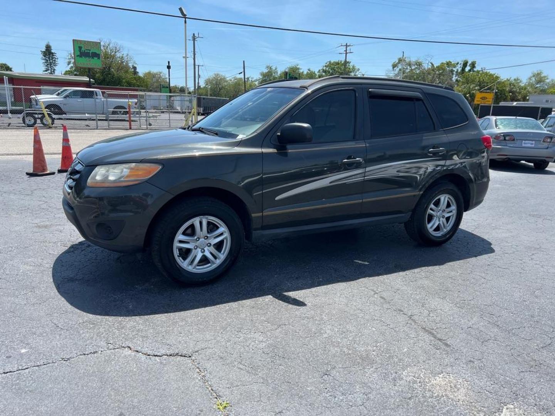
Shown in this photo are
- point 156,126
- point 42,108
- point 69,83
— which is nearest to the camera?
point 42,108

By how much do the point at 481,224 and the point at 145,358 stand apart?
5.38 meters

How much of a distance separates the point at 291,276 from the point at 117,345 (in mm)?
1770

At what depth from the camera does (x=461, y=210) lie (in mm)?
5250

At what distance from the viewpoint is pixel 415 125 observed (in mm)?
4887

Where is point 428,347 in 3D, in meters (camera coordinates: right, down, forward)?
(1.08, 1.00, 3.06)

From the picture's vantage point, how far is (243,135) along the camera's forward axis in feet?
13.1

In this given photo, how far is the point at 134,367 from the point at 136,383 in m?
0.16

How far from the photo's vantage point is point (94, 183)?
348 cm

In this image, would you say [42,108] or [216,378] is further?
[42,108]

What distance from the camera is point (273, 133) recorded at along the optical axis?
3.98 meters

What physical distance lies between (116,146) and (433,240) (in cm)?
368

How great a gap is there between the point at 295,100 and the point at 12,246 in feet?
11.0

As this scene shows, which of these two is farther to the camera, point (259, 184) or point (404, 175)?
point (404, 175)

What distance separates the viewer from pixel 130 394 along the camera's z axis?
2.43m

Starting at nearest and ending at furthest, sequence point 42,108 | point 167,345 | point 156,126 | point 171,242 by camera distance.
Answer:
point 167,345 → point 171,242 → point 42,108 → point 156,126

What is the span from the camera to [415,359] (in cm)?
291

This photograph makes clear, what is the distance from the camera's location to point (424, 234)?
5.03m

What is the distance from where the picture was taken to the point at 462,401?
8.28 ft

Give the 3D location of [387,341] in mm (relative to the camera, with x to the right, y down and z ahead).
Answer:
(798, 970, 3119)

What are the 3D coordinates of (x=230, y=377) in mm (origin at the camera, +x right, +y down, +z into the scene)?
(-290, 1040, 2631)

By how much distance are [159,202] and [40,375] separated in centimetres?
148
